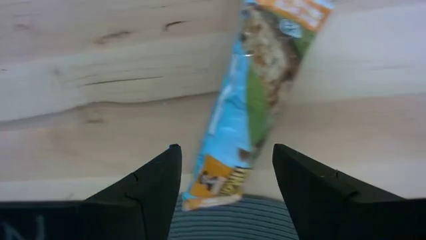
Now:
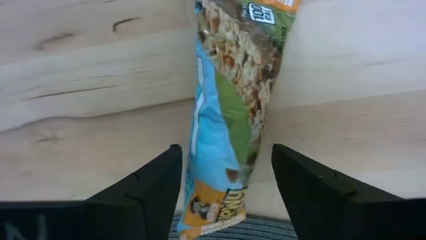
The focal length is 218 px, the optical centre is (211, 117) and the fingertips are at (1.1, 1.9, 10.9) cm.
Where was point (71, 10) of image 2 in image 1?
[131, 12]
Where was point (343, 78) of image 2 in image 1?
[352, 79]
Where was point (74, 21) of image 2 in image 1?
[132, 21]
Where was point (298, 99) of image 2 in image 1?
[312, 95]
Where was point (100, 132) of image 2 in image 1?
[140, 116]
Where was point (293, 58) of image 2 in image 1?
[312, 62]
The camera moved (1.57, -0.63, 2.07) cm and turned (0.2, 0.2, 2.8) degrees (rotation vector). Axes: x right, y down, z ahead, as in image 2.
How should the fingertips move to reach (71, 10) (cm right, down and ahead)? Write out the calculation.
Match in image 1: (131, 12)
Lens distortion: small
With the camera's turn undone = (131, 12) rotated by (-0.2, -0.2, -2.8) degrees = (125, 17)
Parallax in x = 125 - 71 = 54 px
Pixels from centre = 125 - 211 = -86 px
Depth = (focal length * move right - pixels from centre * move ahead) / parallax = (218 * 1.57 - (-86) * 2.07) / 54 = (342.26 - (-178.02)) / 54 = 520.28 / 54 = 9.6 cm
Right of the camera = (x - centre x) * depth / focal length = (71 - 211) * 9.6 / 218 = -6.2 cm
Down from the camera = (y - centre y) * depth / focal length = (10 - 117) * 9.6 / 218 = -4.7 cm
From the fingertips = (right, down, depth) - fingertips = (-6.2, -4.7, 9.6) - (1.1, 1.9, 10.9) = (-7.3, -6.6, -1.3) cm
Would the fingertips close on that exact spot? no
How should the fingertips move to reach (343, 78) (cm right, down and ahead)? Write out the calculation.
Match in image 1: (352, 79)
Lens distortion: small
With the camera's turn undone = (352, 79) rotated by (-0.2, -0.2, -2.8) degrees = (349, 73)
Parallax in x = 349 - 343 = 6 px, too small to triangulate
Depth: about 9.7 cm
Right of the camera = (x - centre x) * depth / focal length = (343 - 211) * 9.7 / 218 = 5.9 cm
Down from the camera = (y - centre y) * depth / focal length = (78 - 117) * 9.7 / 218 = -1.7 cm
From the fingertips = (right, down, depth) - fingertips = (5.9, -1.7, 9.7) - (1.1, 1.9, 10.9) = (4.8, -3.6, -1.2) cm
Would the fingertips close on that exact spot? no
